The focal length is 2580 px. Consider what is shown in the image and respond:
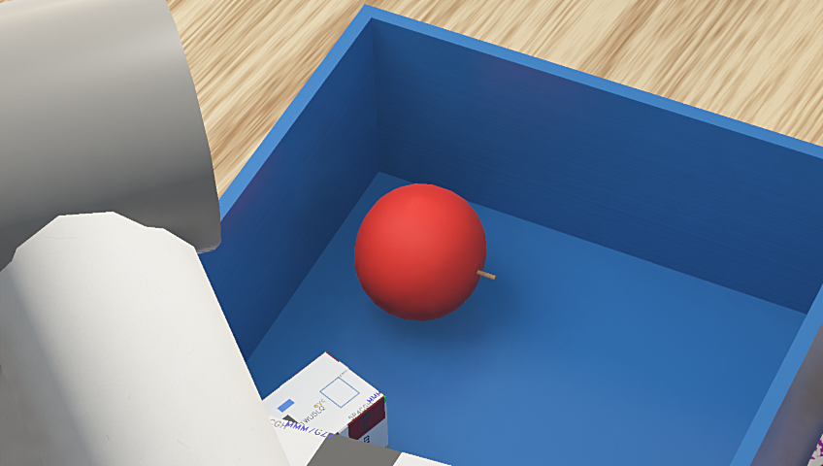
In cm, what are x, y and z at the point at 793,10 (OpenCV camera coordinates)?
(23.0, -13.4, 155.4)

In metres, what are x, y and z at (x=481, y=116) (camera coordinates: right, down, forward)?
(0.038, -0.063, 1.393)

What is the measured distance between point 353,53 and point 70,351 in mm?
714

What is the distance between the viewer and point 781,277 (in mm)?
1371

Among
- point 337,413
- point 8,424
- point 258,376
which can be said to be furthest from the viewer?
point 258,376

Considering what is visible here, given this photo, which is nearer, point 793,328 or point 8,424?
point 8,424

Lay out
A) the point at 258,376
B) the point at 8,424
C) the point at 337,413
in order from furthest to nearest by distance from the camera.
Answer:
the point at 258,376
the point at 337,413
the point at 8,424

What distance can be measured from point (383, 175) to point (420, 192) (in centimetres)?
11.2

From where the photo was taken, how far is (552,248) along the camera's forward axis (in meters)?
1.420

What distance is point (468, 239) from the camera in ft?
4.418

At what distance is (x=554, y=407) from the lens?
134.3 cm

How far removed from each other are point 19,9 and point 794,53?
2.958 ft

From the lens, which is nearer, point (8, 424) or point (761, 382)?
point (8, 424)

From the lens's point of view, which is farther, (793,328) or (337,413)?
(793,328)

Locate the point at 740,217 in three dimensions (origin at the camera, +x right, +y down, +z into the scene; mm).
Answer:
(173, -8, 1355)

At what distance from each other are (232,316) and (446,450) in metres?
0.130

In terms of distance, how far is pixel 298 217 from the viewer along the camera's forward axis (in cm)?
137.3

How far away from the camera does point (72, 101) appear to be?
2.196 feet

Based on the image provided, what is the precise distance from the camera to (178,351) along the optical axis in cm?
67.6

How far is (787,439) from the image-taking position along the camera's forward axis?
48.68 inches

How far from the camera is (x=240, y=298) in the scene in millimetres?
1334

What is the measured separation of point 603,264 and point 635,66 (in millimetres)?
164

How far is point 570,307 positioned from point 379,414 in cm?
15.2
